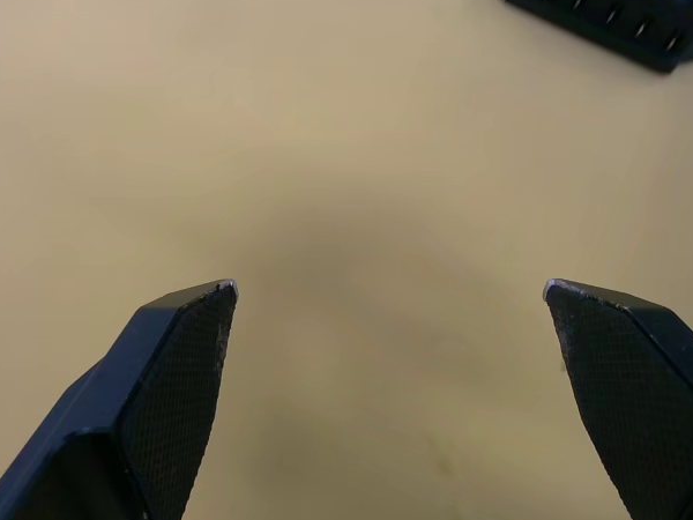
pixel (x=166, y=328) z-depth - 0.07 m
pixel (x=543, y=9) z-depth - 0.22 m
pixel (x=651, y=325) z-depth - 0.07 m
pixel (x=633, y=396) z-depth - 0.07 m
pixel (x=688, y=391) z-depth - 0.06 m
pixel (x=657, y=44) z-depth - 0.21 m
